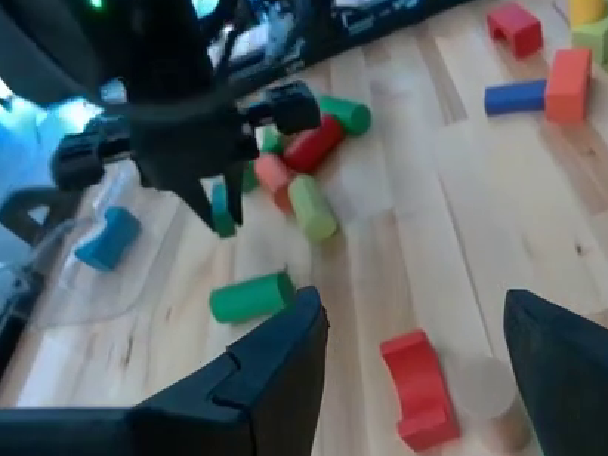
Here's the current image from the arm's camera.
Prompt: Give me the depth of the surface at (92, 336). Give it in m. Leave out the unit.
Response: 0.477

Prompt: Not the pixel distance, the real one: how far is the surface at (49, 83) from the surface at (527, 178) in m? Leave out the unit.
Response: 0.318

Prompt: So how far away from us is the surface at (485, 404) in this picture in m? Leave out the unit.
Response: 0.216

Prompt: Determine whether the surface at (527, 178) is located at a distance greater than 0.69 m from the camera. (yes/no)
Response: no

Prompt: Compute the depth of the surface at (49, 83) in camera coordinates. Give it in m. Leave out the unit.
Response: 0.238

Prompt: I'd like the distance from the camera to the surface at (287, 322). Give it in m. Leave out the unit.
Response: 0.088

Prompt: Length of the straight line joining the surface at (92, 336) and the surface at (287, 322) in m? Leave out the unit.
Response: 0.442

